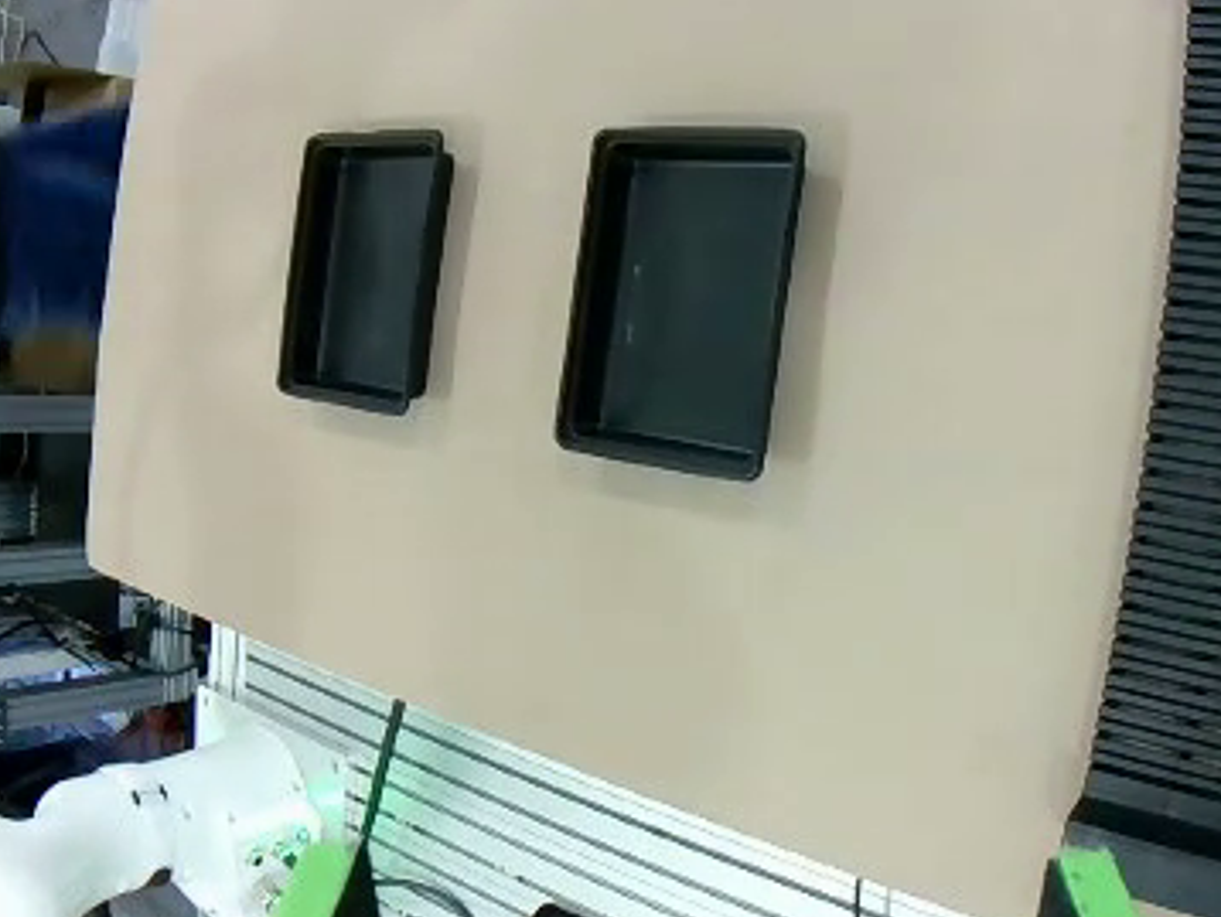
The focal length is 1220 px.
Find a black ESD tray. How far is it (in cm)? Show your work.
Pixel: (670, 376)
Edge pixels: (657, 466), (702, 131)
Apparent span = √((702 − 657)² + (466 − 131)²) = 338 px
Physical span ≈ 19.1 cm
Distance from the camera = focal length × physical span ÷ apparent span = 1220 × 19.1 ÷ 338 = 68.9 cm
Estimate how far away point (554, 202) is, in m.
0.742
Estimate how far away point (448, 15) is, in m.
0.785
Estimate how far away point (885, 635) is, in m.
0.640
